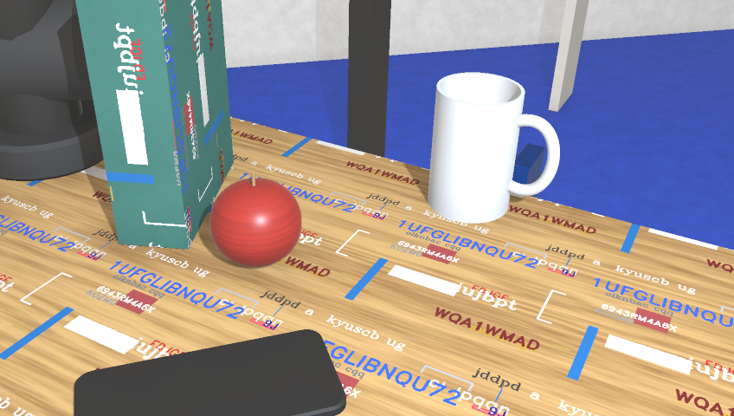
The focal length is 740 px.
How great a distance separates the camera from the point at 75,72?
636mm

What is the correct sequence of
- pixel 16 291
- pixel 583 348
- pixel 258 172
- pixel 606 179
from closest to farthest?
pixel 583 348 < pixel 16 291 < pixel 258 172 < pixel 606 179

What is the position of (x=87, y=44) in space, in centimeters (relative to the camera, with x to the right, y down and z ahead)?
(-18.9, -11.0, 50.1)

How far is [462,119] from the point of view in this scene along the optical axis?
58.2 centimetres

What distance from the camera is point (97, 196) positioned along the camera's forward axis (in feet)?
2.13

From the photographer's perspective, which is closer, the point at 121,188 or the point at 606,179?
the point at 121,188

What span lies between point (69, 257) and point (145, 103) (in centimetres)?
14.2

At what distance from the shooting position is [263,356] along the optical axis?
470 mm

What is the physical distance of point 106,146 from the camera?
540mm

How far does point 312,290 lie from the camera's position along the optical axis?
54.2 centimetres

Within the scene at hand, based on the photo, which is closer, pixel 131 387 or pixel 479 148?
pixel 131 387

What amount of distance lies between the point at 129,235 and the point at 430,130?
7.967 ft

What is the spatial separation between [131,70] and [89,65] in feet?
0.10

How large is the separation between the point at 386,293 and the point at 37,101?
364mm

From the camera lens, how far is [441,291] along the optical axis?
545 mm

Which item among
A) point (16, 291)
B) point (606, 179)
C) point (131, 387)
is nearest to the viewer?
point (131, 387)

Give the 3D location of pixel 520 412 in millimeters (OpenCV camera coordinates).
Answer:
(92, 123, 446)

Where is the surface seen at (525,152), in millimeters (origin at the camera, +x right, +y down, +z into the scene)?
(471, -163, 2198)

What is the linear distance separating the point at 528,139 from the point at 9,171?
8.003 ft

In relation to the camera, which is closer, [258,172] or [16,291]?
[16,291]

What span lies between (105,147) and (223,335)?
0.546ft

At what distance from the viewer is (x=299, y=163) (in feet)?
2.33

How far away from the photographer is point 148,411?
428mm
